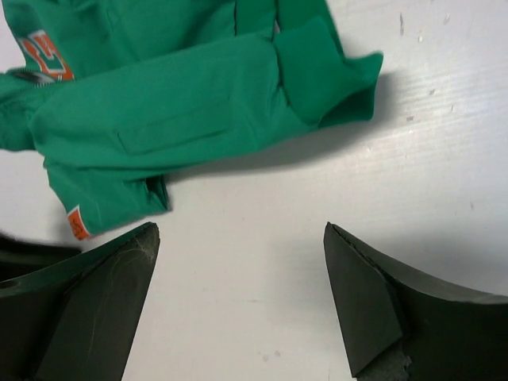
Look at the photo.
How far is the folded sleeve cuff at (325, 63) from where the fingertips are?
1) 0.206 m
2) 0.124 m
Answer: 2) 0.124 m
